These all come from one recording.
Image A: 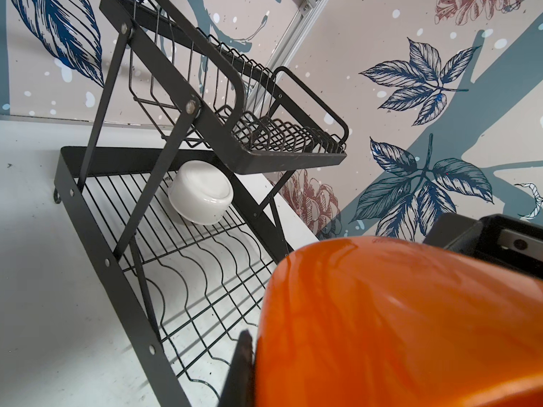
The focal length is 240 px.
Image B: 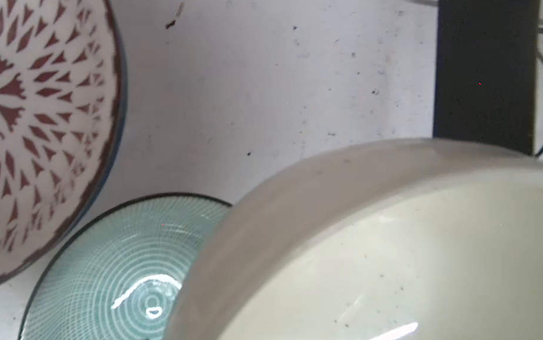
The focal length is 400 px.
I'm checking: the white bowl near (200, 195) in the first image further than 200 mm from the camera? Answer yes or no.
yes
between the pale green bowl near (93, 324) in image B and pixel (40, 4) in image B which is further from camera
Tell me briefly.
Looks like the pale green bowl near (93, 324) in image B.
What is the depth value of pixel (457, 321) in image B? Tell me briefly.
Its depth is about 144 mm.
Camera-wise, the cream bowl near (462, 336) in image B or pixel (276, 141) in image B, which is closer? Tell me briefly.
The cream bowl near (462, 336) in image B sits closer.
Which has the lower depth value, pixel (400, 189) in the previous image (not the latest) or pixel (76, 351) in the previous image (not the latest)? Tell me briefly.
Pixel (76, 351) in the previous image (not the latest), I think.
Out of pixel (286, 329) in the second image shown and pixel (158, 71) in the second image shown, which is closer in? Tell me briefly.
I'd say pixel (286, 329) in the second image shown.
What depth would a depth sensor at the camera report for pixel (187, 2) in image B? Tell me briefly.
203 mm or so.
